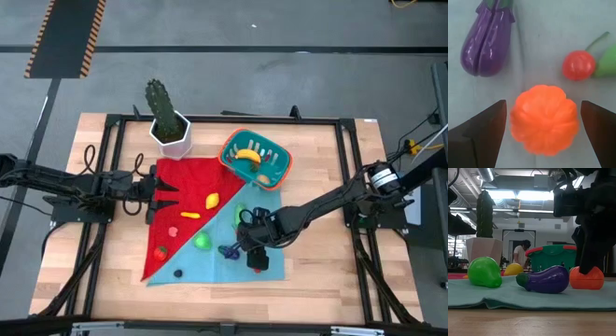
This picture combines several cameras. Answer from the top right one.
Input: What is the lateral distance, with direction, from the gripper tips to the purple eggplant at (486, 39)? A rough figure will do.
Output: Left: 4 centimetres.
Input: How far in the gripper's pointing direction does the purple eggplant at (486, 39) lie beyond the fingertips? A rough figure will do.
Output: 1 centimetre.
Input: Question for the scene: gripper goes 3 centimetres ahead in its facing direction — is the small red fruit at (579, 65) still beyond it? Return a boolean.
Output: False
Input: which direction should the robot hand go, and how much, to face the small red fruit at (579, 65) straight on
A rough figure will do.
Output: Right: 2 centimetres, up: 3 centimetres.
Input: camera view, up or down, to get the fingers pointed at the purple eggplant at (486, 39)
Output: Up.
